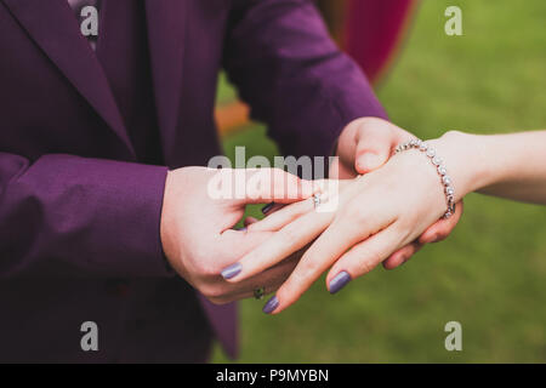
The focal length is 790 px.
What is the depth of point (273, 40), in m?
0.584
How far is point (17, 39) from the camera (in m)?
0.452
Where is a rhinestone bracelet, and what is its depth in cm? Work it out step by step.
Position in the image: (438, 167)
Opposite edges: (414, 138), (454, 211)
Apparent span = sqrt((454 - 414)**2 + (211 - 138)**2) = 83 px
Physical span ~ 5.6 cm
Distance = focal length * physical span / apparent span = 790 * 5.6 / 83 = 53.3 cm
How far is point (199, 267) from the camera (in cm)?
47.1
